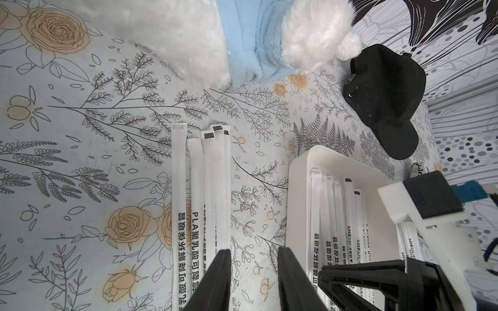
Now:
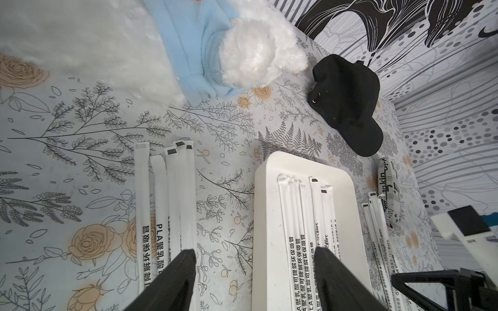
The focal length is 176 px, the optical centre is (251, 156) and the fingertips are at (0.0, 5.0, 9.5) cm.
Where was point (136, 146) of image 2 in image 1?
[173, 126]
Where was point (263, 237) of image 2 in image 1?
[298, 236]
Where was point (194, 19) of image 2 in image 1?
out of view
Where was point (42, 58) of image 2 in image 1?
[99, 10]
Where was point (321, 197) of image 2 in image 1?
[354, 199]
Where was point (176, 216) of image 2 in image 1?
[211, 205]
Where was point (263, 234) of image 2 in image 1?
[298, 233]
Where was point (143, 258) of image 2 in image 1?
[178, 247]
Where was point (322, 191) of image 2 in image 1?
[355, 193]
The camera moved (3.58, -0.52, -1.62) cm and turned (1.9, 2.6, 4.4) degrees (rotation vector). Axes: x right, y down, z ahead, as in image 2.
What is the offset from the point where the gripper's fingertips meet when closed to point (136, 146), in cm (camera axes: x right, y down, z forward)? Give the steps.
In image 1: (173, 126)
Lens distortion: small
Without the rotation = (173, 126) rotated by (-1.9, -2.6, -4.4) degrees = (162, 138)
Disparity in x = 162 - 136 = 26 px
Pixels from centre = 162 - 251 = -89 px
Depth = (focal length * move right - pixels from centre * move ahead) / disparity = (176 * 3.58 - (-89) * (-1.62)) / 26 = (630.08 - 144.18) / 26 = 485.9 / 26 = 18.7 cm
Right of the camera: about -12.4 cm
Down from the camera: about -1.0 cm
From the fingertips = (right, down, depth) - fingertips = (-12.4, -1.0, 18.7) - (0.0, 5.0, 9.5) = (-12.4, -6.0, 9.2) cm
Would closing now pinch that exact spot? no
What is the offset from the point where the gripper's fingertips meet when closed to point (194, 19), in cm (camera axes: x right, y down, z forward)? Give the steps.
In image 1: out of view, so can't triangulate
Depth by eye: about 15.5 cm
Right of the camera: about -5.1 cm
Down from the camera: about -11.4 cm
From the fingertips = (right, down, depth) - fingertips = (-5.1, -11.4, 15.5) - (0.0, 5.0, 9.5) = (-5.1, -16.4, 6.0) cm
Would closing now pinch that exact spot? no
